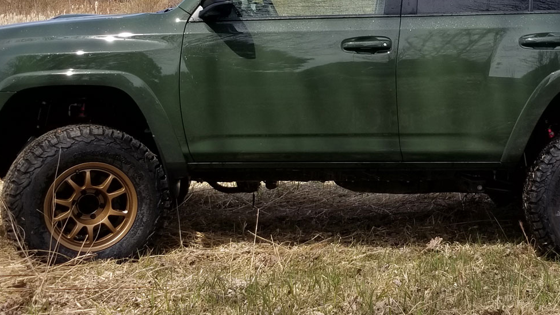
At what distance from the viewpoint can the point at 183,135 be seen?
4.78 metres

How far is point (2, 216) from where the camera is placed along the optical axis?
4907 mm

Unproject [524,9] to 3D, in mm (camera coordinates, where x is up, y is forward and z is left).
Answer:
(806, 4570, -1327)

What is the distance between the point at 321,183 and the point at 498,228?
2044mm

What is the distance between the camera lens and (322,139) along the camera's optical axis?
468 cm

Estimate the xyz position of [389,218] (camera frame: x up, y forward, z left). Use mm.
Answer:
(-424, 6024, -765)

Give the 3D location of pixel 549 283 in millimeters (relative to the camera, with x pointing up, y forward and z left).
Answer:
(-621, 4147, -1317)

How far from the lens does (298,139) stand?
15.4 ft

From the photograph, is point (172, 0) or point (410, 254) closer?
point (410, 254)

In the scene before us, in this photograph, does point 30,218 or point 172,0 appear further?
point 172,0

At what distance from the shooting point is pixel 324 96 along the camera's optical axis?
15.2 feet

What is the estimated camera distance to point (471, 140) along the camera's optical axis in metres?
4.58

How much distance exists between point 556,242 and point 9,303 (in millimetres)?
2735

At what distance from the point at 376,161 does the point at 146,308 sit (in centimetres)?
144

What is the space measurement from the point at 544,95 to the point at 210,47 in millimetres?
1810

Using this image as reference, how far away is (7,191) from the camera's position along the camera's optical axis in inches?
189

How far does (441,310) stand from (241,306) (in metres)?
0.91

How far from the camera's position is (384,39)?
4.59m

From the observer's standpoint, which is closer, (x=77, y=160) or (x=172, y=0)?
(x=77, y=160)

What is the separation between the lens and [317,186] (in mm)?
7073

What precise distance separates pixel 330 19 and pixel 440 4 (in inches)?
23.8
